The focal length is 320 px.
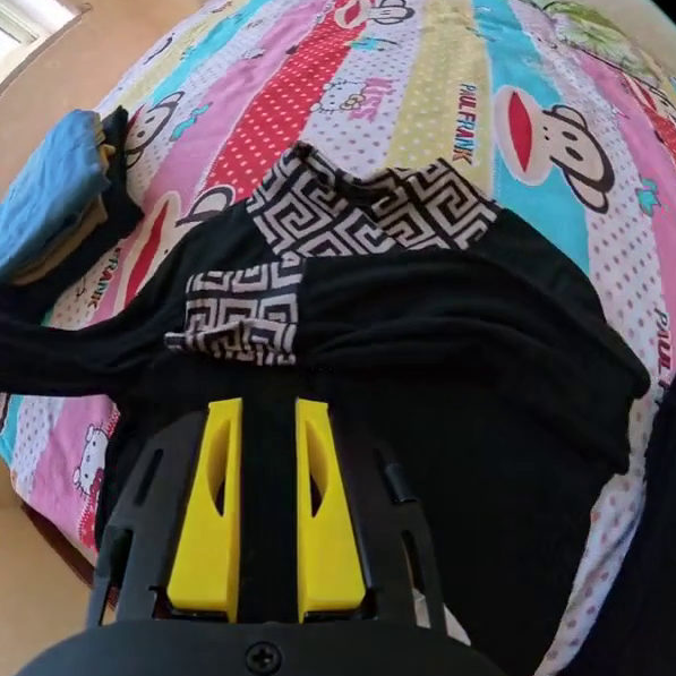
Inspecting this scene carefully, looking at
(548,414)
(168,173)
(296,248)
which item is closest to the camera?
(548,414)

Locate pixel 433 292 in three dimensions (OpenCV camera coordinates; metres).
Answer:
(0.093, -0.046, 0.313)

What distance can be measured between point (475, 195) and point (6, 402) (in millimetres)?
874

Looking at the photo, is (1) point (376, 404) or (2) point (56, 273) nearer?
(1) point (376, 404)

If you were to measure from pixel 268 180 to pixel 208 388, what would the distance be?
0.870ft

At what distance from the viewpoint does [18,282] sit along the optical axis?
1.279 feet

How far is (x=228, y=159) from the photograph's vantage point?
0.479 m

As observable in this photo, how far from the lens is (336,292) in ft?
1.051

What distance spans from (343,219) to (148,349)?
0.936 ft

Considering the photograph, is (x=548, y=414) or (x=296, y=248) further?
(x=296, y=248)

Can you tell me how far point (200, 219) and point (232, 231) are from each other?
9.3 centimetres

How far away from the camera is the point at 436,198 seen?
0.355 metres

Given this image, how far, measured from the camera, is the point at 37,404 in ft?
1.248

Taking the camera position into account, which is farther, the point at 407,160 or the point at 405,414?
the point at 407,160

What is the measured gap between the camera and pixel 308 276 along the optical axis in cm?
33.0

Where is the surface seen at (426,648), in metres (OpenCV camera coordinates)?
(0.020, 0.052, 0.039)

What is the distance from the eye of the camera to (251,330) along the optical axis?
0.321m

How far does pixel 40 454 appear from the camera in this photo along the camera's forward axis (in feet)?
1.127

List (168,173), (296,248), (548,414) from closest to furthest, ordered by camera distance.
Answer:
(548,414) → (296,248) → (168,173)

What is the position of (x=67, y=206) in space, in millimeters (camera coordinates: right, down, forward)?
(-411, -245, 377)

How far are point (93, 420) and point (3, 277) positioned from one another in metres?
0.342

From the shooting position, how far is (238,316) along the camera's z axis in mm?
346
